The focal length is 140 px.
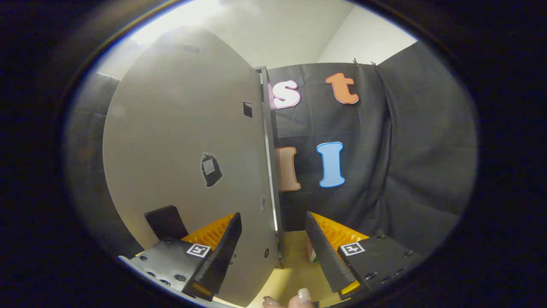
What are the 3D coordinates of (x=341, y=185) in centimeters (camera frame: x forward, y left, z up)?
(76.5, -38.0, -17.7)

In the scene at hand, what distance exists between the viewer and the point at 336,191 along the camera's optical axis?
0.775 m

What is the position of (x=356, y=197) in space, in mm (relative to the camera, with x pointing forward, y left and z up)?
(741, -486, -268)

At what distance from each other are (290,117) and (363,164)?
543 mm

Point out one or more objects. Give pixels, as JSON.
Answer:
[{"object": "small dark square tag", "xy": [247, 109]}, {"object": "dark sticker", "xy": [211, 170]}, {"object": "slot-shaped cutout", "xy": [186, 48]}]

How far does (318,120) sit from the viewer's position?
766mm

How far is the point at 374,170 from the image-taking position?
692mm

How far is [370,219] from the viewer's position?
0.720m

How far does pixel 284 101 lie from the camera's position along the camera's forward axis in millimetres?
807

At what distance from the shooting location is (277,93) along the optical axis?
812 millimetres

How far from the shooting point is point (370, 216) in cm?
71.9

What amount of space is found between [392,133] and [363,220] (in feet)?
2.215

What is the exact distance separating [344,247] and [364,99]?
0.898 meters

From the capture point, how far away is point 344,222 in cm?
77.7

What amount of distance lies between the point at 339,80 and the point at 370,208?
96.4 cm
